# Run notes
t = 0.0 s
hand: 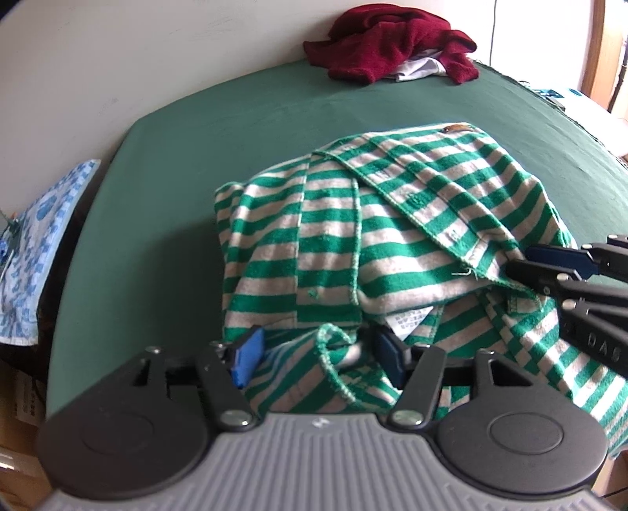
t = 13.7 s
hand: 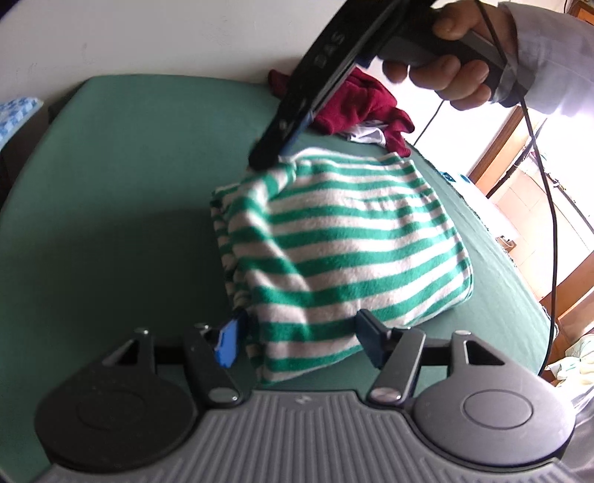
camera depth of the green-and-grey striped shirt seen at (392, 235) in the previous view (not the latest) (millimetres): 164
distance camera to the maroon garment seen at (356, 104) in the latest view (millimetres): 509
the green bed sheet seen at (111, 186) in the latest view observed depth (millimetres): 202
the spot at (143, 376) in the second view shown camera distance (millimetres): 61
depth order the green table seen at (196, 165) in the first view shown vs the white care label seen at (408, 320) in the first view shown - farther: green table
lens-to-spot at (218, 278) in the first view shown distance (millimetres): 228
